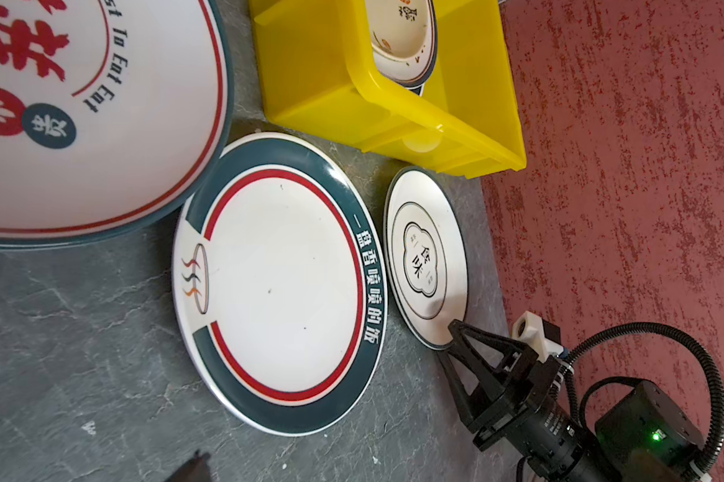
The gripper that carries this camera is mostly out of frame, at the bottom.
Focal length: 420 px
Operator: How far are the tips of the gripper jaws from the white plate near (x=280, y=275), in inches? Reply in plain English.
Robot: The gap from the gripper tips to the white plate near (x=280, y=275) is around 8.1 in.
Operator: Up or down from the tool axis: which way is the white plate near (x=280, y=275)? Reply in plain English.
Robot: To aim directly at the white plate near (x=280, y=275), the end effector must shift, in its own frame, down.
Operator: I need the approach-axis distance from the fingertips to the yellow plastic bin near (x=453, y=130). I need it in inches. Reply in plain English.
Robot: The yellow plastic bin near (x=453, y=130) lies ahead of the gripper tips, along the gripper axis, by 11.1 in.
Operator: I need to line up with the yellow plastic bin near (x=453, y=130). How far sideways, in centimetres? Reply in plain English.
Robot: The TCP must translate sideways to align with the yellow plastic bin near (x=453, y=130), by 3.3 cm right.
